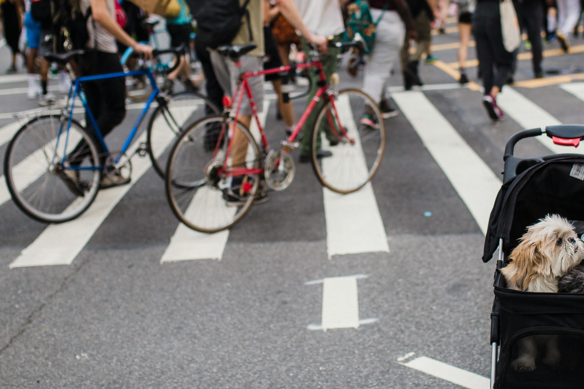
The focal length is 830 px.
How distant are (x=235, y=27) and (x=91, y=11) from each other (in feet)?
4.06

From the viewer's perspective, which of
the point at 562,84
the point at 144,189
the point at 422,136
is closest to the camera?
the point at 144,189

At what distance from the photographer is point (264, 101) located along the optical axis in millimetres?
10655

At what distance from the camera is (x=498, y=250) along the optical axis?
350 centimetres

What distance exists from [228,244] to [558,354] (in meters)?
3.37

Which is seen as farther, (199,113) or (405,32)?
(405,32)

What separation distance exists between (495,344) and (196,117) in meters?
3.94

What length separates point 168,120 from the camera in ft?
22.2

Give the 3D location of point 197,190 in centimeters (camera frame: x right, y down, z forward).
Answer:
(-68, -3, 608)

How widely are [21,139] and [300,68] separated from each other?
2.11m

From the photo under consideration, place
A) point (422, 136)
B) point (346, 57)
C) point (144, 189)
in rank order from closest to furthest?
point (144, 189), point (422, 136), point (346, 57)

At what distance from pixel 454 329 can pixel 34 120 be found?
3.53m

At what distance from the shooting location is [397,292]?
4852 millimetres

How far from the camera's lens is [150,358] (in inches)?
168

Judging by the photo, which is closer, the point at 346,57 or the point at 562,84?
the point at 562,84

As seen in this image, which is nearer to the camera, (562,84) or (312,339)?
(312,339)

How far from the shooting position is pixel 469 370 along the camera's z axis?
12.8 ft

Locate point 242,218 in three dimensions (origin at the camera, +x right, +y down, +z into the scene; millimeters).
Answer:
(-369, 177, 6376)

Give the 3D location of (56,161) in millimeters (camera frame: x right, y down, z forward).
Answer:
(-1757, -249, 6350)

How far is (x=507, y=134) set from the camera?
28.0 ft

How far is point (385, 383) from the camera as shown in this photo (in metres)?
3.83

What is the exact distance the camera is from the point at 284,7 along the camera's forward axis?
240 inches

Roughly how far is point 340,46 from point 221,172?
1.48 m
